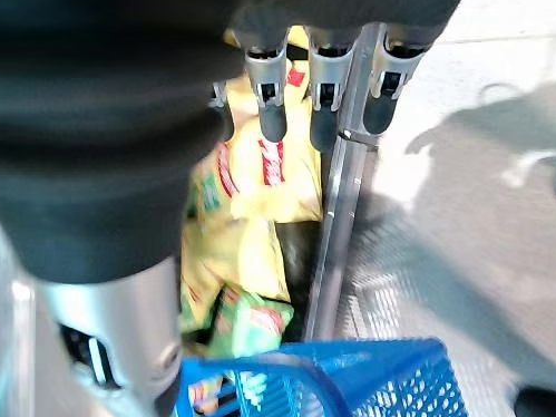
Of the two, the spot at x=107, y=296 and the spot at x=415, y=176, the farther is the spot at x=415, y=176.
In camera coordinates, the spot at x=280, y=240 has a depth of 610 mm.
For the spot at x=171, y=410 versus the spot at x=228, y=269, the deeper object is the spot at x=228, y=269.
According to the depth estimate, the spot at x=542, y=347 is 550 mm from the camera.
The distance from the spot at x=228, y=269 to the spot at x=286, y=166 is 196 mm.
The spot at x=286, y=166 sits 573 mm from the camera.
